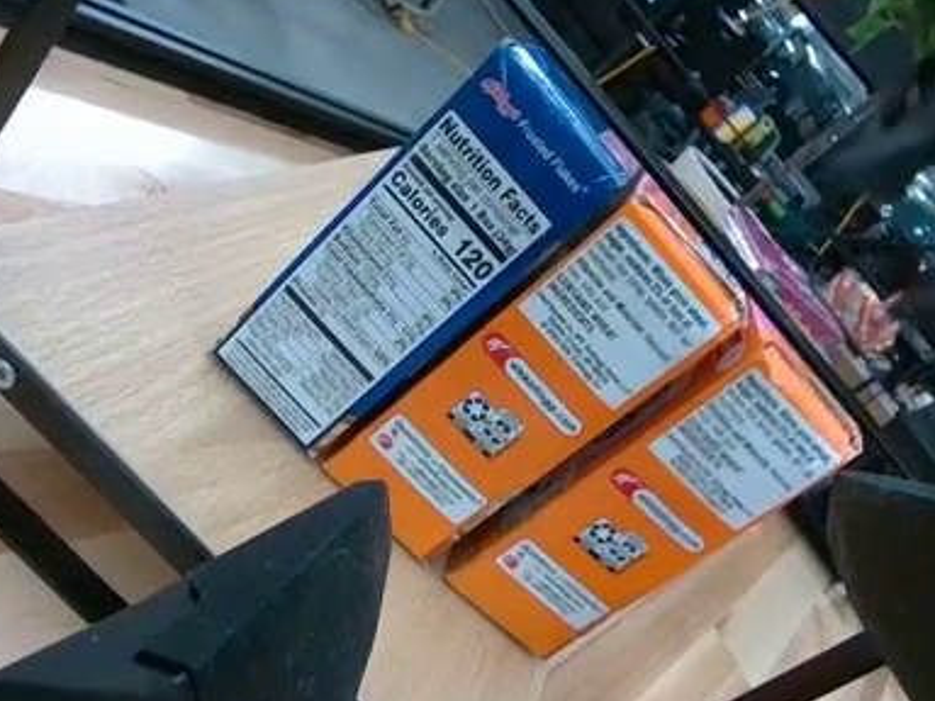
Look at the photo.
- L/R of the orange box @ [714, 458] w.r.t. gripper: right
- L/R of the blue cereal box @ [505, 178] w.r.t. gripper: left
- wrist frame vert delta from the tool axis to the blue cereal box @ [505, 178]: 3.6 centimetres up
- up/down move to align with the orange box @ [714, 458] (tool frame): 3.2 centimetres down
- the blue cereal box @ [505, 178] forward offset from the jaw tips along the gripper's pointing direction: 8.2 centimetres
